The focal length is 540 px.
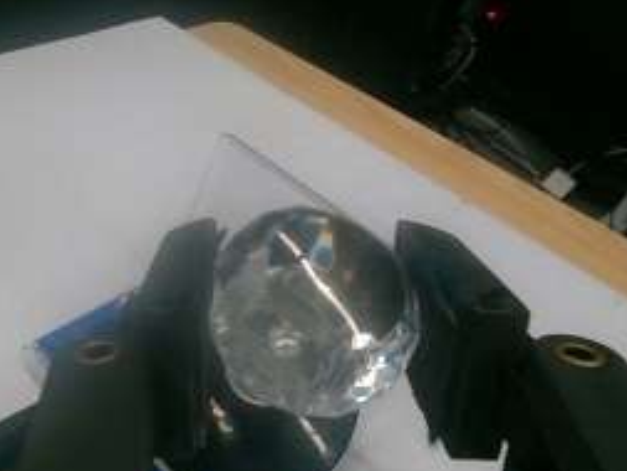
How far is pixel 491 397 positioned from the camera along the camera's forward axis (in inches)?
3.24

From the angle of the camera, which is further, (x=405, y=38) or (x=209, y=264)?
(x=405, y=38)

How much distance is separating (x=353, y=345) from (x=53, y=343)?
0.688 ft

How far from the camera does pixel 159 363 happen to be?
2.98 inches

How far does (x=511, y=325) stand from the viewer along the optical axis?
3.10 inches

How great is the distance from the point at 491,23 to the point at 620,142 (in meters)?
0.57

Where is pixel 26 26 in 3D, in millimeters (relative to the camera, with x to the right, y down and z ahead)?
(-570, -416, 1022)

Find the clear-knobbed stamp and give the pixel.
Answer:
(308, 298)

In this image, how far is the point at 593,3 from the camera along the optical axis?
5.199 feet

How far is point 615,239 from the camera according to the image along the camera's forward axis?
447 mm

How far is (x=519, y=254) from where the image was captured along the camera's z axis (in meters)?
0.38

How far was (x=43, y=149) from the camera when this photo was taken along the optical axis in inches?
14.95

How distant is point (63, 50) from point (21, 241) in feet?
0.85

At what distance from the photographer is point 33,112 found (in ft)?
1.35

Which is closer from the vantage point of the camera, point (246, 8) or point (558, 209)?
point (558, 209)

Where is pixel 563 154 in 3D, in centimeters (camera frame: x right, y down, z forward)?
(77.7, -25.1, 177.3)

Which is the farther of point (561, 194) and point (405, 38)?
point (561, 194)

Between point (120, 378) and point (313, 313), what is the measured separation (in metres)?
0.04
